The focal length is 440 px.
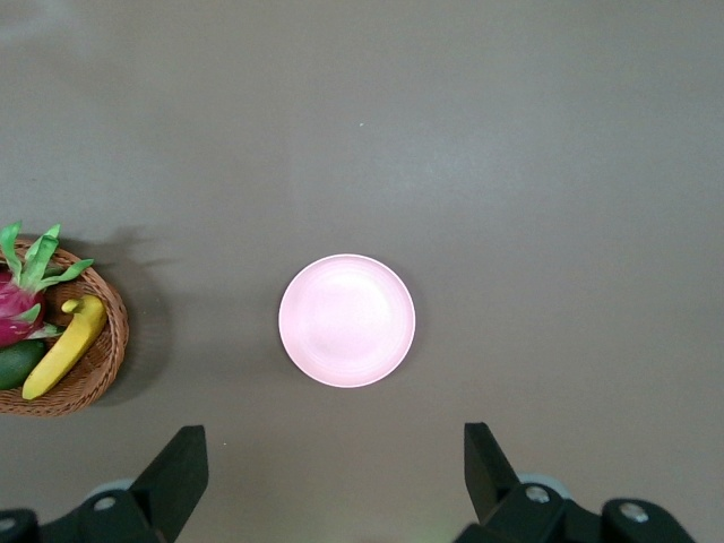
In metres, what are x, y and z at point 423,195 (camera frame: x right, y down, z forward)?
(0.086, -0.114, 0.639)

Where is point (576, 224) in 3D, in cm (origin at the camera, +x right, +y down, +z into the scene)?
(31.2, -7.2, 64.3)

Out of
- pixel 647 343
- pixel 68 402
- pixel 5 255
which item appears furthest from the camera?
pixel 647 343

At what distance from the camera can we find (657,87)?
0.620m

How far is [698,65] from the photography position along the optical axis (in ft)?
2.022

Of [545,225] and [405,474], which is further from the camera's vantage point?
[405,474]

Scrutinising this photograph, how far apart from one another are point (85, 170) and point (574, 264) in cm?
73.4

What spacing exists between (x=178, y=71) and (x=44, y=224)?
0.988ft

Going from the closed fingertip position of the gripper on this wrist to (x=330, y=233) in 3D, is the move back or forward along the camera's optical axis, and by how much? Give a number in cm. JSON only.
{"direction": "forward", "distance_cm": 48.2}

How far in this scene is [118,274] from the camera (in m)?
0.653

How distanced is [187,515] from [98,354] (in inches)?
24.38

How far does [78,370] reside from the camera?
25.43 inches

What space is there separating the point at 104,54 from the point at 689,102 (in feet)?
2.751

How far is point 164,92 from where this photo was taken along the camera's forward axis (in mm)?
622

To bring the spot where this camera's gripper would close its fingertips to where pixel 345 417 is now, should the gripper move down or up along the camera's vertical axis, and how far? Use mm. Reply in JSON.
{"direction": "down", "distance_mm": 165}

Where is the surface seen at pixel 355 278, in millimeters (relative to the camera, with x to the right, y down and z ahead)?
(-13, 8, 644)

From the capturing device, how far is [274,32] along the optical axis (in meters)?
0.613

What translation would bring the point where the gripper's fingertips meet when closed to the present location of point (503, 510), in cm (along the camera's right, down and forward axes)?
(4.3, -0.5, -6.4)

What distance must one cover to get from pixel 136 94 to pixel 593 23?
2.156ft

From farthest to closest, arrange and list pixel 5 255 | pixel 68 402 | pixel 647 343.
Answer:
pixel 647 343 → pixel 68 402 → pixel 5 255

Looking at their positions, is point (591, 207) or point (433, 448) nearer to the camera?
point (591, 207)

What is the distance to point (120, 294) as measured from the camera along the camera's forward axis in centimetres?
65.5

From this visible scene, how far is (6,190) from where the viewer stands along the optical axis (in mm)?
639

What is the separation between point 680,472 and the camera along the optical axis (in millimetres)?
689

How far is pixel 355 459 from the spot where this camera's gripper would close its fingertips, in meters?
0.574

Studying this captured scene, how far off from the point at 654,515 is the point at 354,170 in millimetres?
583
